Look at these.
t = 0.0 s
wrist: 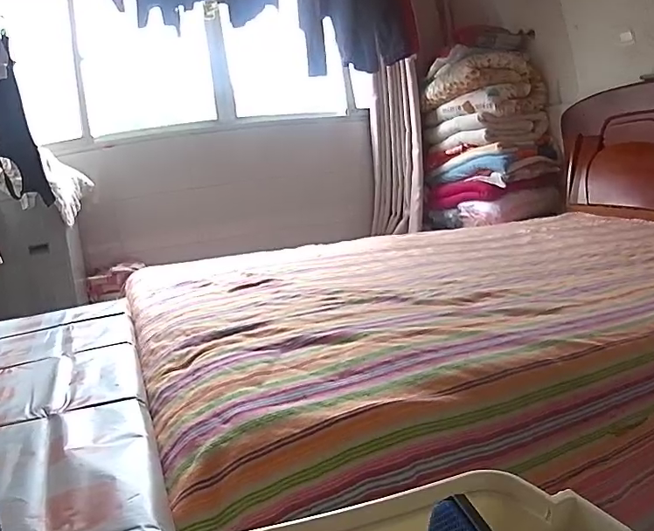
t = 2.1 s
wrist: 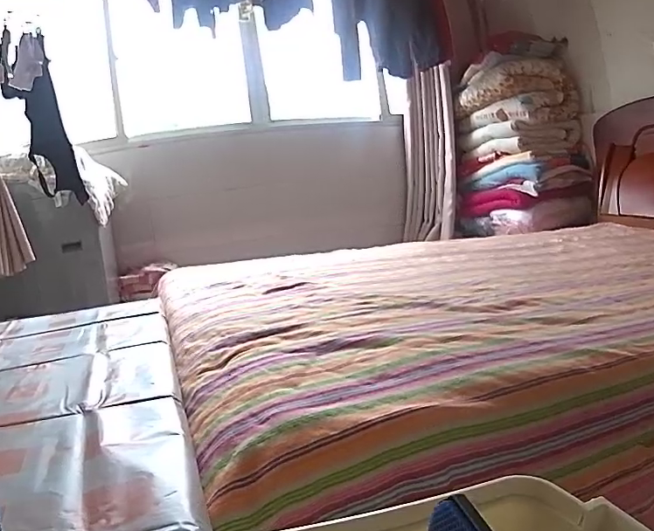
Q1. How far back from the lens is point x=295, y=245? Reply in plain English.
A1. Roughly 2.98 m from the viewpoint.

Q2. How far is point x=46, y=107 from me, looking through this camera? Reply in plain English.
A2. Estimated at 1.84 m.

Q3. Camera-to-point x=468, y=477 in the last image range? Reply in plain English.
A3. Roughly 0.43 m.

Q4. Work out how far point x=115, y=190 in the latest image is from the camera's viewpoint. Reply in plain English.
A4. Roughly 2.47 m.

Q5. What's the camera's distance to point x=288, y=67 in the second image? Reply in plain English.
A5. I'd estimate 2.95 m.

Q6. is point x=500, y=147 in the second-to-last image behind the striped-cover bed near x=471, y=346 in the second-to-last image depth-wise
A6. Yes.

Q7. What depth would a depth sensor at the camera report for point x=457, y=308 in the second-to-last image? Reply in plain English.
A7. About 0.75 m.

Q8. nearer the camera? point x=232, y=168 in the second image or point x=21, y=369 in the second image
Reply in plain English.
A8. Point x=21, y=369 in the second image is nearer.

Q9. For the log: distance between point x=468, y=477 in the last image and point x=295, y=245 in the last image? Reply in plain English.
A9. Looks like 2.58 m.

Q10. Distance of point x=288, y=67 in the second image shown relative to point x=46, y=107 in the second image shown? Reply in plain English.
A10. Just about 1.49 m.

